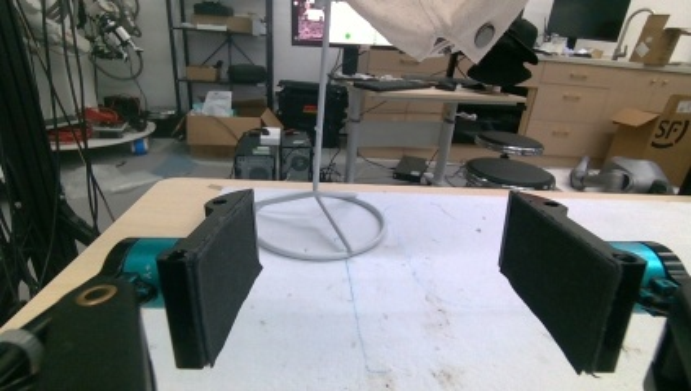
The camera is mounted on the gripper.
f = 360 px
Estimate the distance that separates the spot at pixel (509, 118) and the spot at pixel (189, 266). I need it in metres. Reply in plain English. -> Around 3.03 m.
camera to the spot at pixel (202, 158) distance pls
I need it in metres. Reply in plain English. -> Close to 2.41 m.
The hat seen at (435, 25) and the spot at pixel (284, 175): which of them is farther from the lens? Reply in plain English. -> The spot at pixel (284, 175) is the more distant one.
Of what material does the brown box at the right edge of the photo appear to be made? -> Cardboard
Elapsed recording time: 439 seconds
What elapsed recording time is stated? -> 439 seconds
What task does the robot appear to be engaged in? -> The robot appears to be handling a light-coloured fabric item at a metal stand.
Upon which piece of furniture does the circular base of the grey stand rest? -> A table with a white covering
